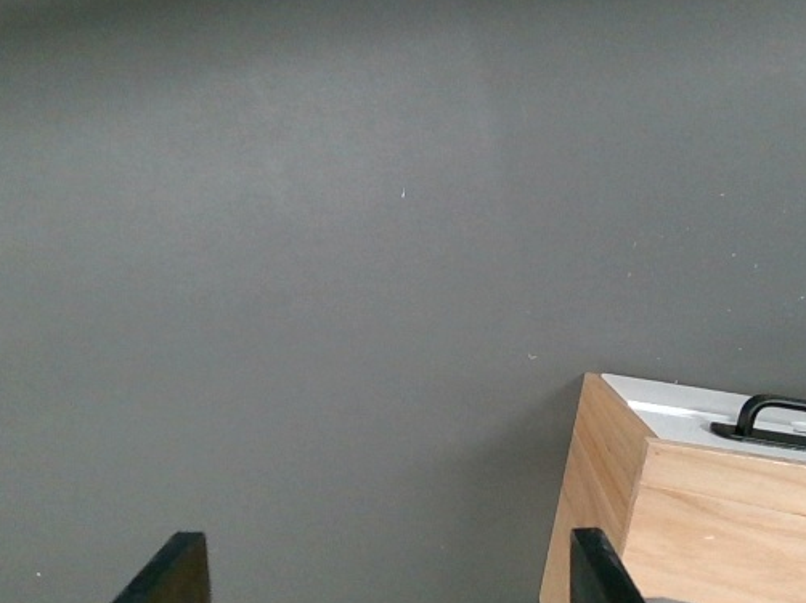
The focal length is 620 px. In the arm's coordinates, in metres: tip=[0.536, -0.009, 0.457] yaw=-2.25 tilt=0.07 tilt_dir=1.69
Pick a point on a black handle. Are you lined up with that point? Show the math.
Black handle: pixel (740, 432)
Spot straight below the gripper: (443, 333)
Error right in the image ≈ 0.227 m
Error up in the image ≈ -0.055 m
Image right, in the arm's axes = (cos(yaw), sin(yaw)) = (cos(-2.25), sin(-2.25)) = (-0.628, -0.778)
Image up, in the arm's axes = (-sin(yaw), cos(yaw)) = (0.778, -0.628)
Move = error right × image right + error up × image up = 0.227 × (-0.628, -0.778) + (-0.055) × (0.778, -0.628) = (-0.185, -0.142) m
New position = tip + move = (0.536, -0.009) + (-0.185, -0.142) = (0.351, -0.151) m
Distance to move = √((-0.185)² + (-0.142)²) = 0.233 m
Lined up (within 0.02 m)? 0.233 ≥ 0.02, so no
